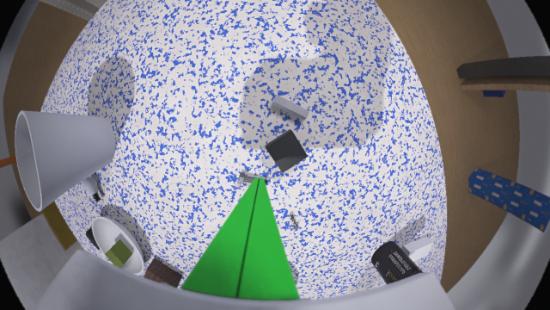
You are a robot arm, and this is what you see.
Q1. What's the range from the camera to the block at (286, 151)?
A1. 157 millimetres, roughly.

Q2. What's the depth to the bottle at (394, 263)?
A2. It's 169 millimetres away.

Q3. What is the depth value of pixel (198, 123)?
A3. It's about 161 millimetres away.

